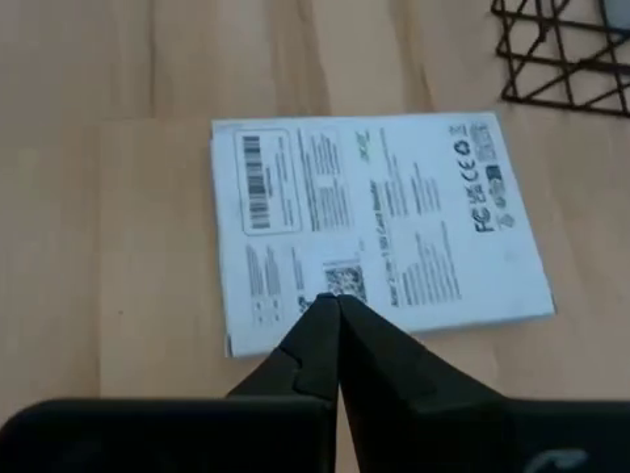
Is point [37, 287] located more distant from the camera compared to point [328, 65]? no
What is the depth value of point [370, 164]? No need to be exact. 6 in
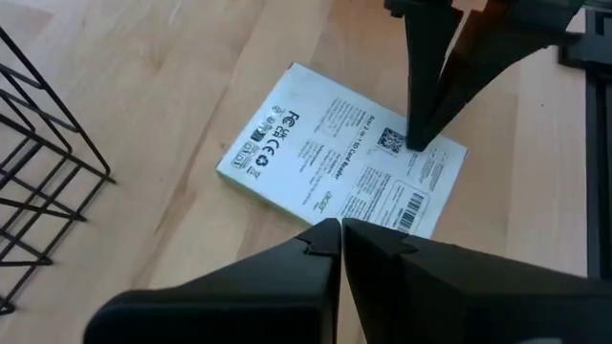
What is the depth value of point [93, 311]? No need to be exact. 6 in
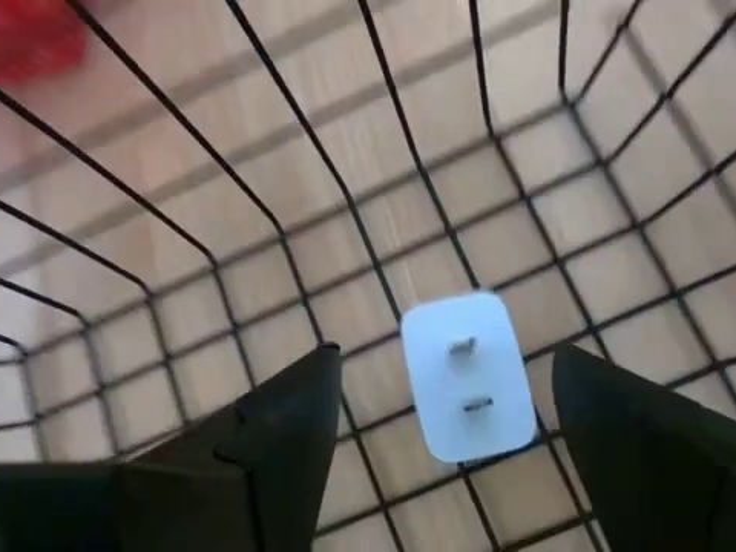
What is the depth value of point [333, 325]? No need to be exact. 7 in
